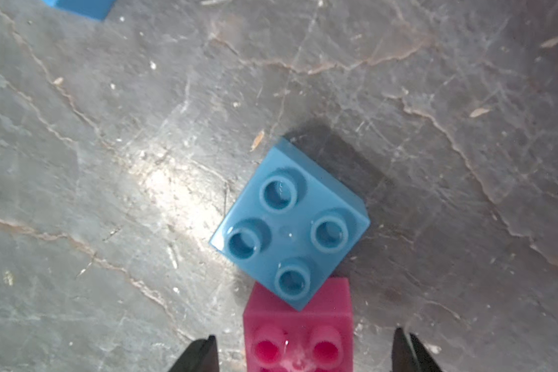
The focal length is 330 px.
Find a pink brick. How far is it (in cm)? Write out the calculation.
Pixel: (297, 342)
Edges: (246, 354), (352, 347)
Span in the image = √((352 − 246)² + (354 − 347)²) = 106 px
Real span ≈ 2.9 cm
Depth = focal length × real span / span in the image = 330 × 2.9 / 106 = 9.0 cm
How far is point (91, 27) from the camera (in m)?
0.102
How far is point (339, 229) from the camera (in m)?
0.088
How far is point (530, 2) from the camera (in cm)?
9.1
